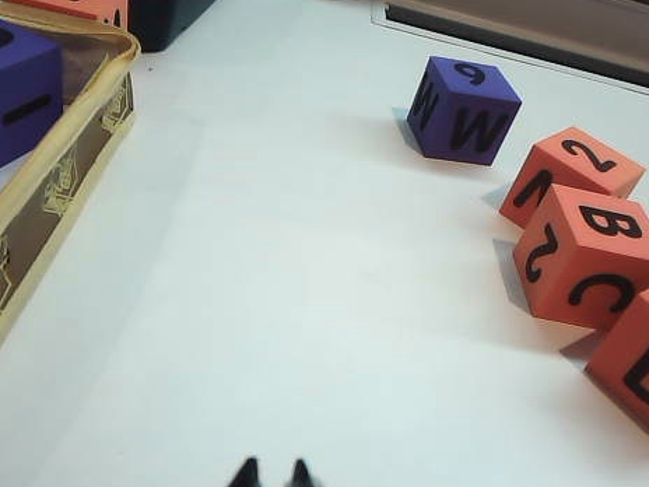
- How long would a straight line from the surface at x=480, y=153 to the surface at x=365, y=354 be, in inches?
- Approximately 8.0 inches.
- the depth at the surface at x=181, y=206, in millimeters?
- Approximately 322 millimeters.
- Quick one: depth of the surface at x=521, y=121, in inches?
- Approximately 19.7 inches.
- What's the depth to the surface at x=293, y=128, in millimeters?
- Approximately 408 millimeters.
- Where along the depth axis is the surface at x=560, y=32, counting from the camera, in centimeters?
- Approximately 68.0 centimeters.
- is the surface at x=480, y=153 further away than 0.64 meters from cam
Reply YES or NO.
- NO.
